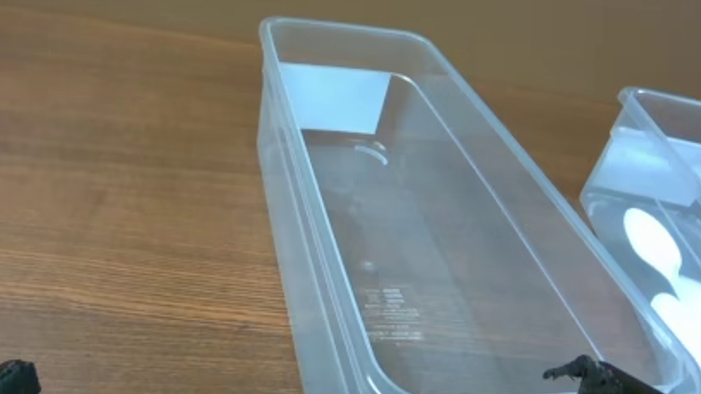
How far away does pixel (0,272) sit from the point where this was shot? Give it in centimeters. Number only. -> 28.7
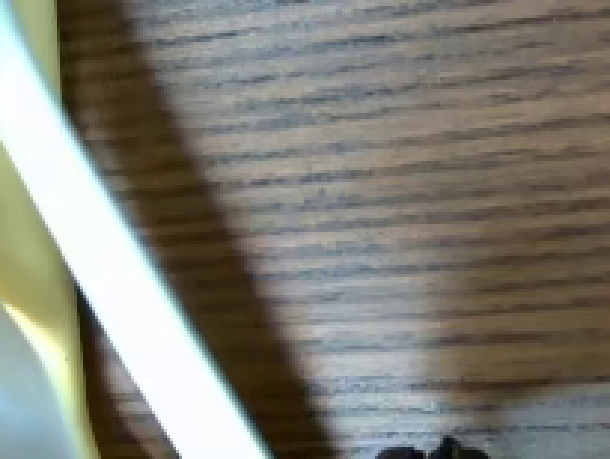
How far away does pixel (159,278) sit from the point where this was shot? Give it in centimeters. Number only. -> 11.1
